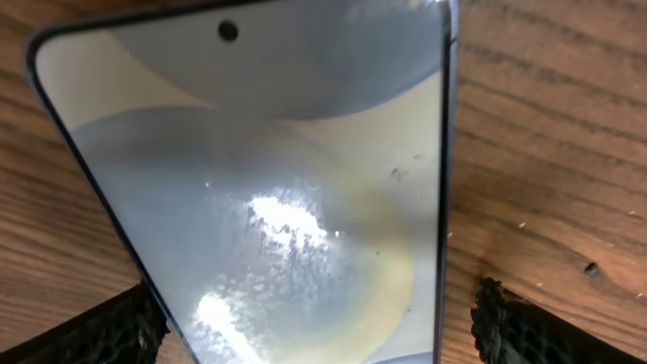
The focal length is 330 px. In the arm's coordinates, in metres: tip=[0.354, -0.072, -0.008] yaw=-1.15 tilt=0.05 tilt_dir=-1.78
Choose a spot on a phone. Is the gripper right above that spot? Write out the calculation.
Phone: at (250, 114)
Spot straight below the gripper: (321, 298)
Error right in the image ~ -0.014 m
Error up in the image ~ 0.057 m
Image right, in the arm's axes = (cos(yaw), sin(yaw)) = (cos(-1.15), sin(-1.15)) = (0.408, -0.913)
Image up, in the arm's axes = (-sin(yaw), cos(yaw)) = (0.913, 0.408)
Move = error right * image right + error up * image up = -0.014 * (0.408, -0.913) + 0.057 * (0.913, 0.408) = (0.046, 0.036) m
Goal = tip + move = (0.354, -0.072) + (0.046, 0.036) = (0.400, -0.036) m
Distance to move = sqrt(0.046**2 + 0.036**2) = 0.058 m
Lined up (within 0.02 m)? 0.058 >= 0.02, so no
